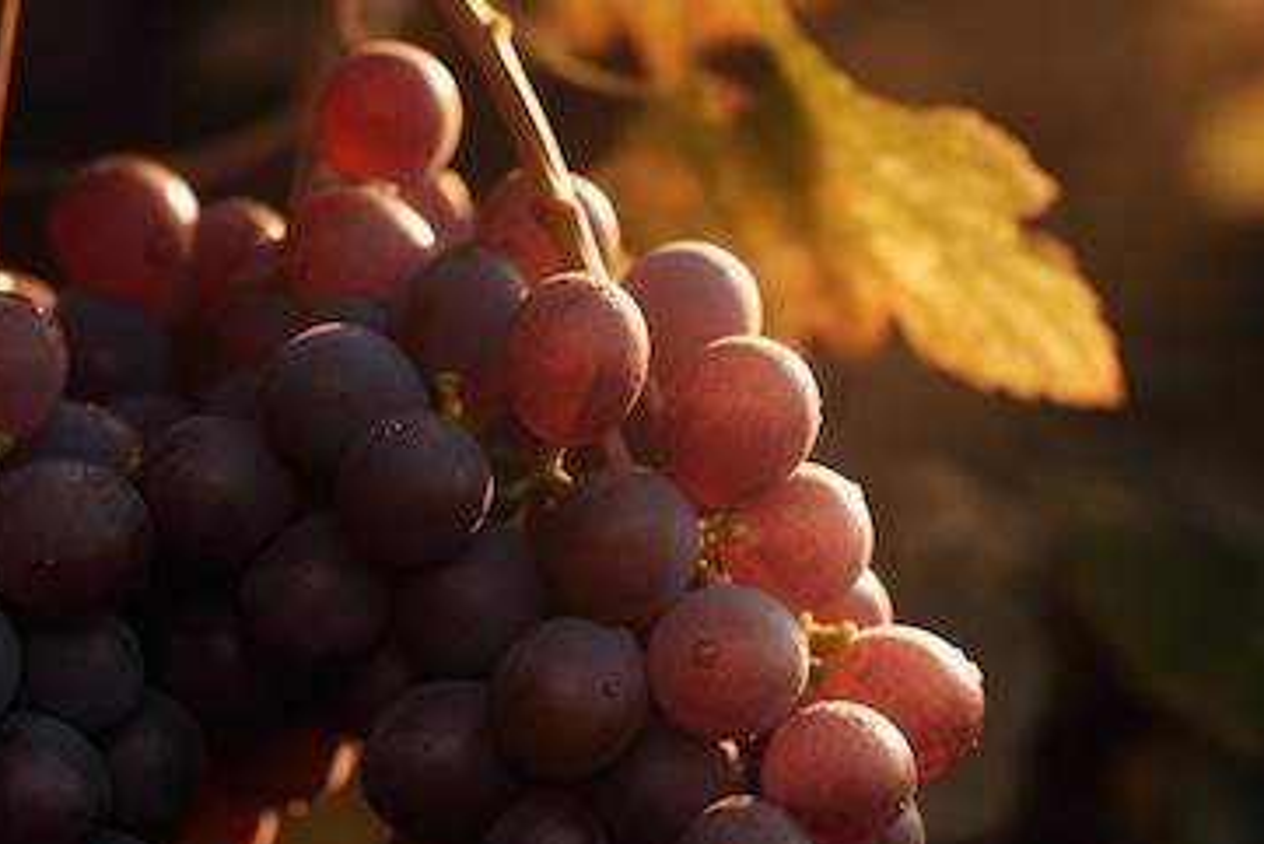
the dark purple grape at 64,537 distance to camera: 16.4 inches.
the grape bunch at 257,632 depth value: 17.1 inches.
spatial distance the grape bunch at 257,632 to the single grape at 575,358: 1.9 inches.
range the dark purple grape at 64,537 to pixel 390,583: 1.7 inches.
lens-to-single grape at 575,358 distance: 16.6 inches.
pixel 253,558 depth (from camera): 17.3 inches.
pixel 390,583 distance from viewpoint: 17.2 inches.
